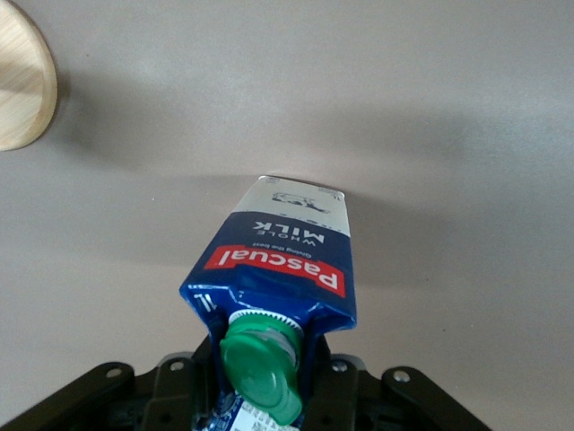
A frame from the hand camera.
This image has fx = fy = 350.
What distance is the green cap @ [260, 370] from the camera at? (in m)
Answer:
0.118 m
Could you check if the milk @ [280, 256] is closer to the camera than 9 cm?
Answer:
no
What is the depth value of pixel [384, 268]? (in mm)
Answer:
325 mm
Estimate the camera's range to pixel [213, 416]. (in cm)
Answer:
13.0 cm
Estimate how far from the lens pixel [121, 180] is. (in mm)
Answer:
320 mm
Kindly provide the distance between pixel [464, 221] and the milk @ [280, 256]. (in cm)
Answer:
22.5 cm
